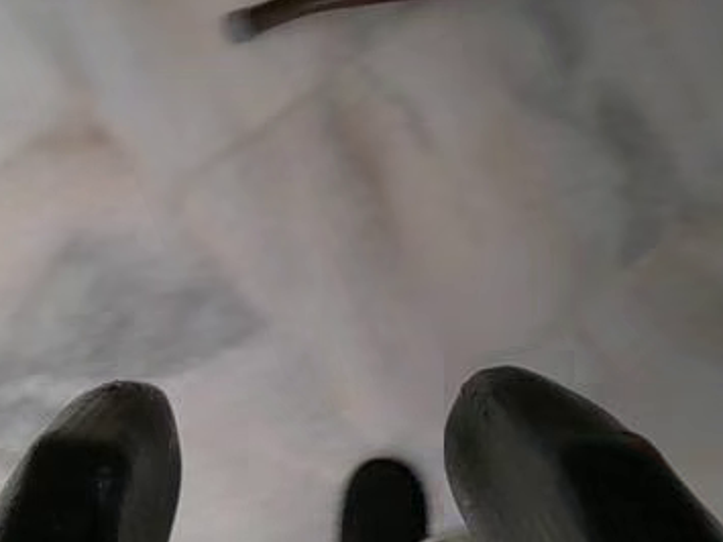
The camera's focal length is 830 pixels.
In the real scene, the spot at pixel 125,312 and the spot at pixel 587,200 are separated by forty-three centimetres, point to point.
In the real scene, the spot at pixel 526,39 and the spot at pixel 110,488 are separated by eighty-two centimetres, point to point.
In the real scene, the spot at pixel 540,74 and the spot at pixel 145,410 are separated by seventy-nine centimetres, point to point.
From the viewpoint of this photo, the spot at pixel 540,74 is eighty-two centimetres away.
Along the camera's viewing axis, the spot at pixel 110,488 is seven centimetres out.
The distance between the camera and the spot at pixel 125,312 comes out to sixty-eight centimetres.
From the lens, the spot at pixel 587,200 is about eighty centimetres away.
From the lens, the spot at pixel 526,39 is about eighty-three centimetres away.
